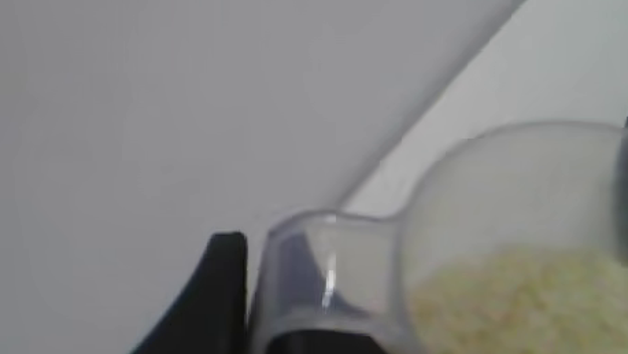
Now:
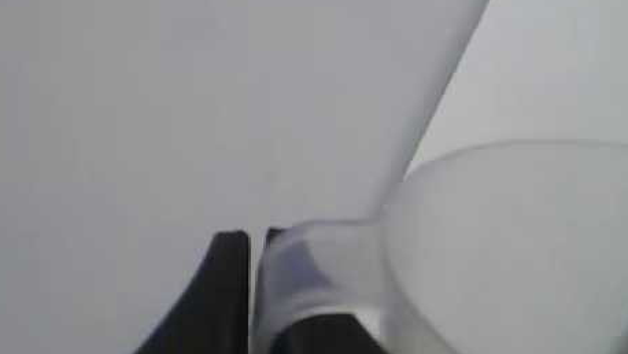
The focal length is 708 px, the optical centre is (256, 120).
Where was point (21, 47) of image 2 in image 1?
out of view
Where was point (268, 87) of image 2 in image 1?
out of view
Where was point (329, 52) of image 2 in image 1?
out of view
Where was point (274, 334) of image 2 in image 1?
on the gripper
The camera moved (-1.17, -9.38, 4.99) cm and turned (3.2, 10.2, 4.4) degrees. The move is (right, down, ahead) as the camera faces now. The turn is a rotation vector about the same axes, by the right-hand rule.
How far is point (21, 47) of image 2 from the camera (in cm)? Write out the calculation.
In image 1: out of view, so can't triangulate
Estimated depth ≈ 39.7 cm
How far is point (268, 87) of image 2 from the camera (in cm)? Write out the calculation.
In image 1: out of view, so can't triangulate
Estimated depth ≈ 48.0 cm
